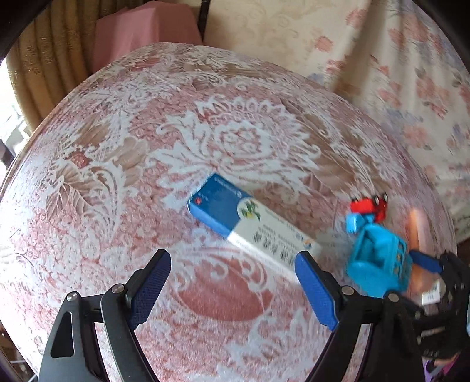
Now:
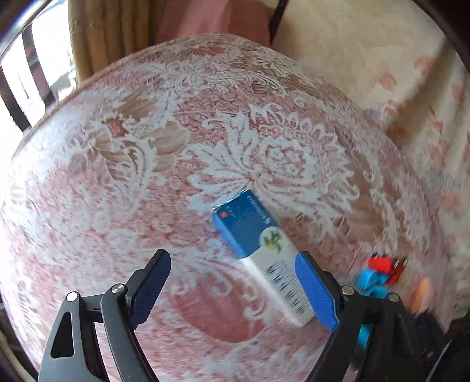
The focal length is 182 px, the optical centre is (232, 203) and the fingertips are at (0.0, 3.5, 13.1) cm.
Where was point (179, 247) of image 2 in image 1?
[168, 246]
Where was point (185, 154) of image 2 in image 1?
[149, 162]
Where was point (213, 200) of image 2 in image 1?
[185, 194]
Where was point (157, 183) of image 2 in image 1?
[130, 196]
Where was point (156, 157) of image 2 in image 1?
[123, 173]
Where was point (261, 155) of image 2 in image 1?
[217, 142]
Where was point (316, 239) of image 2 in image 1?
[291, 200]
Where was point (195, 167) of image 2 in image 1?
[161, 170]
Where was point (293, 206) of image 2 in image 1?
[260, 178]
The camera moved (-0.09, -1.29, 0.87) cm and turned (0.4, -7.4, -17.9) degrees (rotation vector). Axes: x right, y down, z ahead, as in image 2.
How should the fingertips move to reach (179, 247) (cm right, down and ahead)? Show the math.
In image 1: (168, 246)
Lens distortion: small
Corrected for the turn = (168, 246) rotated by (-0.4, 7.4, 17.9) degrees = (183, 228)
Shift in y = 228 - 247 = -19 px
Pixels from centre = 228 - 203 = 25 px
Depth = (focal length × move down - pixels from centre × move ahead) / shift = (182 × (-1.29) - 25 × 0.87) / (-19) = (-234.78 - 21.75) / (-19) = -256.53 / (-19) = 13.5 cm
Right of the camera ≈ -4.2 cm
Down from the camera ≈ 3.4 cm
Offset = (right, down, depth) - fingertips = (-4.2, 3.4, 13.5) - (0.0, 3.5, 13.1) = (-4.2, -0.1, 0.4) cm
Is that point where the fingertips would close? maybe
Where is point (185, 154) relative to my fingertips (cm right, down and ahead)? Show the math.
In image 1: (149, 162)
Lens distortion: small
Corrected for the turn = (149, 162) rotated by (-0.4, 7.4, 17.9) degrees = (191, 146)
Shift in y = 146 - 154 = -8 px, too small to triangulate
Depth ≈ 15.9 cm
Right of the camera ≈ -4.3 cm
Down from the camera ≈ -4.6 cm
Offset = (right, down, depth) - fingertips = (-4.3, -4.6, 15.9) - (0.0, 3.5, 13.1) = (-4.3, -8.1, 2.8) cm
Is that point where the fingertips would close? no
